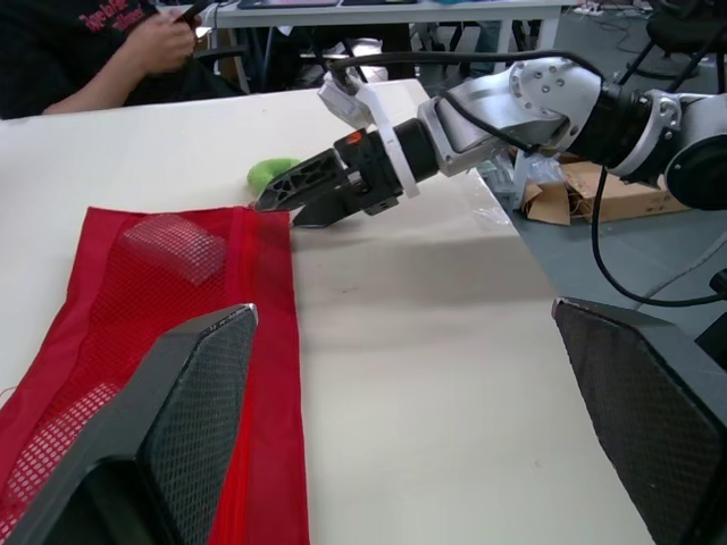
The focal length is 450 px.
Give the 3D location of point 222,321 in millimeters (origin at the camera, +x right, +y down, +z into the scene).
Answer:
(-27, 9, 85)

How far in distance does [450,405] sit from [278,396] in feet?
0.32

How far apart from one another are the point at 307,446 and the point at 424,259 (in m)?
0.17

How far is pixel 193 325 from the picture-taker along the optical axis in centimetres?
8.3

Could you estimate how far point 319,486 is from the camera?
22.5 centimetres

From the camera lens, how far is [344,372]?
0.28 meters

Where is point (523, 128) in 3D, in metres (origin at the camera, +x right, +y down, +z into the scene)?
(0.108, -0.100, 0.311)

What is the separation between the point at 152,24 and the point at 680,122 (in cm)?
86.5

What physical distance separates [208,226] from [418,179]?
172 mm

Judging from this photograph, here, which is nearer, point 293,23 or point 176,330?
point 176,330

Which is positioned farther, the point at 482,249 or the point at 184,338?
the point at 482,249

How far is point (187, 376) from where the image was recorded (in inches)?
2.66

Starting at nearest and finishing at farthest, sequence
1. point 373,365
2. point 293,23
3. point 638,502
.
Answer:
point 638,502
point 373,365
point 293,23

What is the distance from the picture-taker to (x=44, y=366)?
267mm

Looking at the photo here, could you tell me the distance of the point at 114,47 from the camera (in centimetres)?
84.6

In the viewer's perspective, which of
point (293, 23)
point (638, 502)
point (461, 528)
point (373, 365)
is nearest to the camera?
point (638, 502)

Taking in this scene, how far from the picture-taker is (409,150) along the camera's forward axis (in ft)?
1.08

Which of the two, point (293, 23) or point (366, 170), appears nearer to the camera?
point (366, 170)

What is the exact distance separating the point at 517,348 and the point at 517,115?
157mm

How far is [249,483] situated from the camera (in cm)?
21.6

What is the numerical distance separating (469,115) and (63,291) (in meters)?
0.32

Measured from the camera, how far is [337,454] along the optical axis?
0.778 ft

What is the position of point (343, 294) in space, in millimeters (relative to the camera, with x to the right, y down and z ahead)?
(-17, 15, 324)
